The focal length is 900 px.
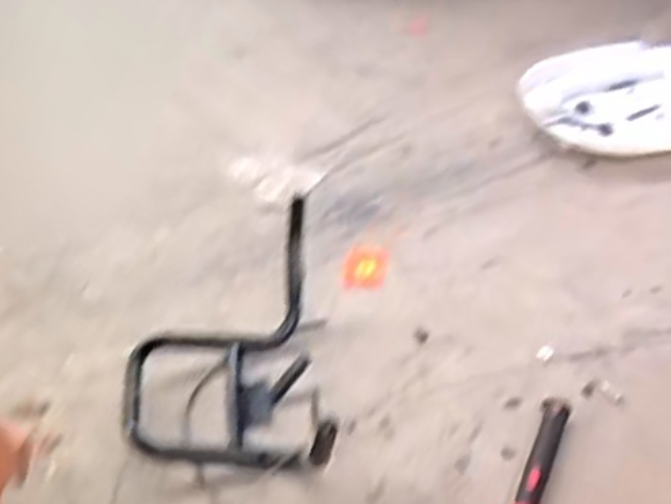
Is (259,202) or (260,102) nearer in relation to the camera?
(259,202)

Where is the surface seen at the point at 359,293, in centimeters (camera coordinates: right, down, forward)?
(2.9, 5.0, 108.5)

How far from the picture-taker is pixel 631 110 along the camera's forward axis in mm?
1331

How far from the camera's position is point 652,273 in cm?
106.8

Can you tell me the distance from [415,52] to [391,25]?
0.104m

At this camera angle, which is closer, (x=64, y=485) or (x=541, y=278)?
(x=64, y=485)

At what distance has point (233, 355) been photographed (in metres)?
0.998

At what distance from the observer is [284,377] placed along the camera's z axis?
97.2 centimetres

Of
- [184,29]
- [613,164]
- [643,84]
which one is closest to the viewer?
[613,164]

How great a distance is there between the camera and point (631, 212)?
3.798 feet

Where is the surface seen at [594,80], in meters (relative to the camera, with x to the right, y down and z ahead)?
(0.402, -0.266, 1.384)

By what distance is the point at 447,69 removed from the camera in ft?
4.852

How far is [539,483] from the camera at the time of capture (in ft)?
2.775

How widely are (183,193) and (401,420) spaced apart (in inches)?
19.93

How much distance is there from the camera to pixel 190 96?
1442 millimetres

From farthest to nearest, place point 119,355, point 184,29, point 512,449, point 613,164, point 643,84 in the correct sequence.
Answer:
point 184,29
point 643,84
point 613,164
point 119,355
point 512,449

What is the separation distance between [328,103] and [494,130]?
0.258 metres

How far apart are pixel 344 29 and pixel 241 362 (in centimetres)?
81.0

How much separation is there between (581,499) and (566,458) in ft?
0.172

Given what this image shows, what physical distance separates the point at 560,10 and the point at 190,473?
3.708 ft

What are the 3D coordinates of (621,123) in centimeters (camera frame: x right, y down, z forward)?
(41.8, -18.7, 130.0)

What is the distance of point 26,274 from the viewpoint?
1.209 m

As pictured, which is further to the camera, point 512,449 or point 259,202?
point 259,202
